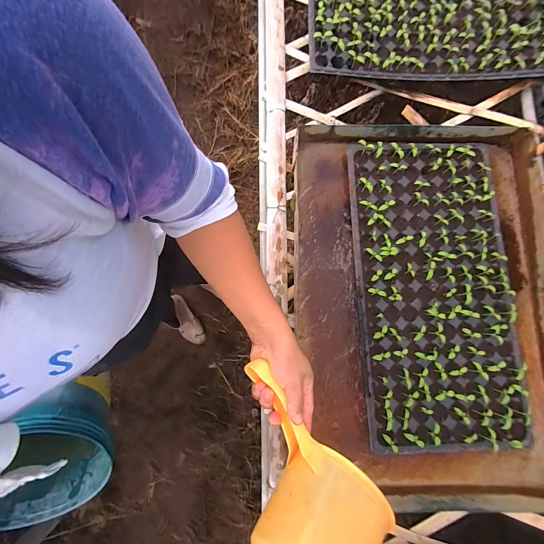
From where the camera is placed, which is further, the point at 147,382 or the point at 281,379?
the point at 147,382

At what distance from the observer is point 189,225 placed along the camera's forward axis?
35.3cm

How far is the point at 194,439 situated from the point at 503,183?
5.040 ft

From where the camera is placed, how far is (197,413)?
138.3cm

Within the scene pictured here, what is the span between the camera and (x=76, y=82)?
0.120m

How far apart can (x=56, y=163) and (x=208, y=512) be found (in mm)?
1687

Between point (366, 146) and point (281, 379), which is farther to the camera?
point (366, 146)

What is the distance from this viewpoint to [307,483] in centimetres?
37.3

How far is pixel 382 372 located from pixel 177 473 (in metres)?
1.295

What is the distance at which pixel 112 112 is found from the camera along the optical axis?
0.475ft

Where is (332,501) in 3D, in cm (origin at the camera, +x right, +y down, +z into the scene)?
(7.4, 28.3, 35.8)

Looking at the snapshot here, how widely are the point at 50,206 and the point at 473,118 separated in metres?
0.925

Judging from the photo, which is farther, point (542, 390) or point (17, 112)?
point (542, 390)

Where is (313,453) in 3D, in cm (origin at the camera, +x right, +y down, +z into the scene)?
(5.7, 24.8, 39.6)

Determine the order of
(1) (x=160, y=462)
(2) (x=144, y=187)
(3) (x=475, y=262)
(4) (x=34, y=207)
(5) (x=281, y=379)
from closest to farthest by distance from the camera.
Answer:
(4) (x=34, y=207), (2) (x=144, y=187), (5) (x=281, y=379), (3) (x=475, y=262), (1) (x=160, y=462)

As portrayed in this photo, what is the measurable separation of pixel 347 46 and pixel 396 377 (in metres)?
0.754

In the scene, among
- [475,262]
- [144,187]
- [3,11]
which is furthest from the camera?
[475,262]

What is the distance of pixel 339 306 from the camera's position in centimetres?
61.9

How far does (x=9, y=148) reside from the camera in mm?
116

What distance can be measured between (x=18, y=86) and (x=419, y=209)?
0.670 metres

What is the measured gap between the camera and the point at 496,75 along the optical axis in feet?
2.347

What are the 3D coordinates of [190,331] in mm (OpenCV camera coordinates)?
(-395, 286, 1377)

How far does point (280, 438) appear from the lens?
55.7cm
